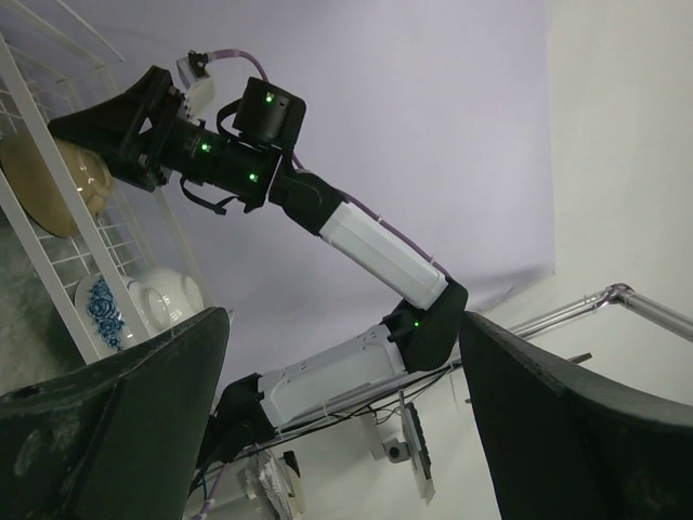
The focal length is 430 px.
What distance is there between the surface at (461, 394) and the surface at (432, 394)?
Approximately 8.3cm
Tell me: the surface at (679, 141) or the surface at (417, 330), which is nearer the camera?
The surface at (417, 330)
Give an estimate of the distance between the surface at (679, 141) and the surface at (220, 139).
Approximately 113.7cm
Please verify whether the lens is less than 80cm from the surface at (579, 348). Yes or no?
No
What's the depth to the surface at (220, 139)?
Approximately 45.9cm
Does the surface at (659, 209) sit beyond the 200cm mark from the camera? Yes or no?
No
